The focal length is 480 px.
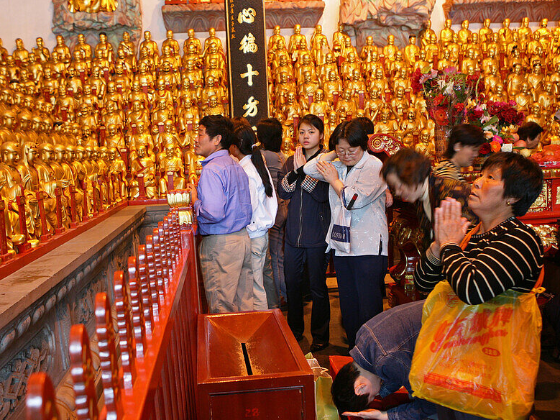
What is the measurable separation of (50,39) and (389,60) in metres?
5.00

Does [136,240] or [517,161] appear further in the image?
[136,240]

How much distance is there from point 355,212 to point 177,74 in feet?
15.8

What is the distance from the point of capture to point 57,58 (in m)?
6.40

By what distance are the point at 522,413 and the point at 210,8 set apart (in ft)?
22.5

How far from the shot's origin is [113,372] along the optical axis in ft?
2.20

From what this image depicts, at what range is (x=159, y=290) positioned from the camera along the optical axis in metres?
1.24

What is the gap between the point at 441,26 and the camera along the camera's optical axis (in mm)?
7876

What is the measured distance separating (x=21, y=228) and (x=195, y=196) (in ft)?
2.80

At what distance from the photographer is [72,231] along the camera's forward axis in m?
2.70

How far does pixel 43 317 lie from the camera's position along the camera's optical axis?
5.75 ft

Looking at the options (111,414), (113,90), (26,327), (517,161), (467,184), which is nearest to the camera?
(111,414)

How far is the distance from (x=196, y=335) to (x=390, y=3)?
21.4 ft

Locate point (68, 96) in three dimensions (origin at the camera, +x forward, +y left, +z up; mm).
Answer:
(6036, 2740, 1468)

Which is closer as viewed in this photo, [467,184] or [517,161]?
[517,161]

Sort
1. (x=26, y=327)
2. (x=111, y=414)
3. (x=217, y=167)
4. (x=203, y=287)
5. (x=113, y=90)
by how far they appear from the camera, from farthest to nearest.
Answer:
1. (x=113, y=90)
2. (x=203, y=287)
3. (x=217, y=167)
4. (x=26, y=327)
5. (x=111, y=414)

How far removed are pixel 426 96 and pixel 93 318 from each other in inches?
101

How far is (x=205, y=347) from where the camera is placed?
1587mm

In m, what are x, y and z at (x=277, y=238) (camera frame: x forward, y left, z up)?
(3.50, 0.03, -0.20)

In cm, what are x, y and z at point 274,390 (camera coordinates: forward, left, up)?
(131, 2, -49)

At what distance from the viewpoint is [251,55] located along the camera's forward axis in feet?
18.0

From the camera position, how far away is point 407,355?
67.2 inches

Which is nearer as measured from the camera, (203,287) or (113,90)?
(203,287)
